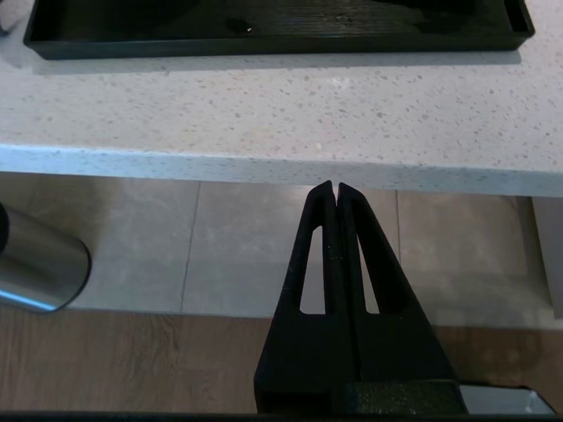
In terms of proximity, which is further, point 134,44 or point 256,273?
point 256,273

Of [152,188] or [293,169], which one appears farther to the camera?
[152,188]

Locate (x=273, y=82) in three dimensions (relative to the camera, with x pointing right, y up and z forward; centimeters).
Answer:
(-0.5, 9.4, 28.2)

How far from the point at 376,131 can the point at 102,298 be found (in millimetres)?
1009

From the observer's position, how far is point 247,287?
3.437 ft

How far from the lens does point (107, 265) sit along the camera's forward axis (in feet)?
3.565

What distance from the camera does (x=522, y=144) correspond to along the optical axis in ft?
0.826

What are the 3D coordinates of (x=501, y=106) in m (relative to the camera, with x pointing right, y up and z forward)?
(0.157, 0.075, 0.264)

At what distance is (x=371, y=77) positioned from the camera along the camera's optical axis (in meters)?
0.279

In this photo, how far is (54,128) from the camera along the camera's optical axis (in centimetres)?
27.8

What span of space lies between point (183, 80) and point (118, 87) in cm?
4.7

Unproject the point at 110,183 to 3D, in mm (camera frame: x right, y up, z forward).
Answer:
(-508, 81, 1170)

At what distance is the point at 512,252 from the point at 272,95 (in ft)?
3.307

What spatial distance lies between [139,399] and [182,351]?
0.482ft

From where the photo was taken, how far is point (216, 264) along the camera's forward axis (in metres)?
1.074

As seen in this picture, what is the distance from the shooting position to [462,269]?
1020 mm

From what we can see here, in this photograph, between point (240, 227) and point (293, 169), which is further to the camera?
point (240, 227)

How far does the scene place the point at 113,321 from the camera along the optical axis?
100.4cm

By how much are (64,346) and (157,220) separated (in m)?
0.393

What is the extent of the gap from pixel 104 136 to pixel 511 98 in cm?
29.0

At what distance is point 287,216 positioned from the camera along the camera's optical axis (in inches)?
43.41
